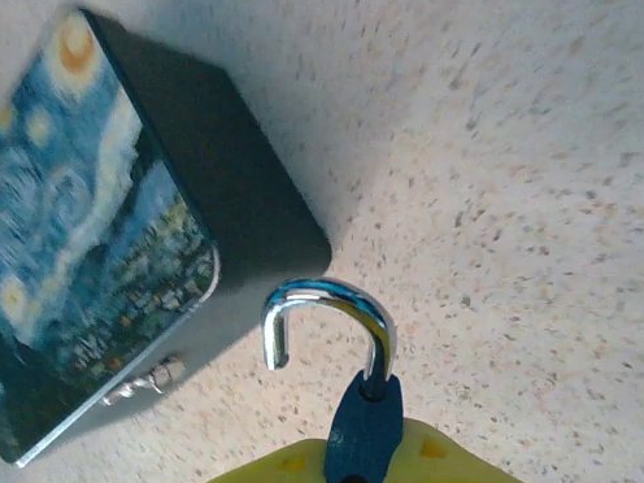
the padlock near (x=364, y=403) vs point (x=13, y=101) farther = Point (x=13, y=101)
Euclidean distance point (x=87, y=346) to the padlock near (x=364, y=403) = 155 millimetres
camera-to-point (x=309, y=99) distance = 233 millimetres
distance camera to point (x=70, y=113) = 201 millimetres
point (x=100, y=217) depth estimate = 194 millimetres
camera-to-point (x=195, y=42) distance = 269 millimetres
